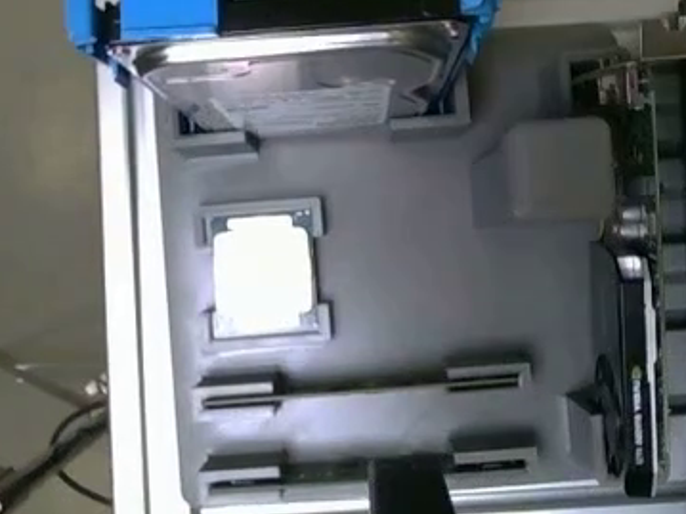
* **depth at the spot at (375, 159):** 341 millimeters
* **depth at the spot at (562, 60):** 301 millimeters
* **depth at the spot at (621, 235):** 272 millimeters
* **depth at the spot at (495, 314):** 341 millimeters
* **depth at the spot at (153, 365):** 361 millimeters
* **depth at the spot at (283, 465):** 335 millimeters
